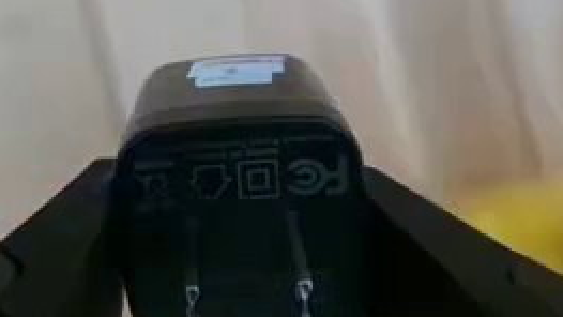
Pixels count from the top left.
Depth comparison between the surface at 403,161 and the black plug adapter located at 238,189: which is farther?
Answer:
That's the surface at 403,161.
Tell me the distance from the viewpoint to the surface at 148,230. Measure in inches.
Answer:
That's 3.5 in.
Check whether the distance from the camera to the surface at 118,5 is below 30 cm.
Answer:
yes
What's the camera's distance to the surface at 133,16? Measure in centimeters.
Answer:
20.8 cm, roughly.
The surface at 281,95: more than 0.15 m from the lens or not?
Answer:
no
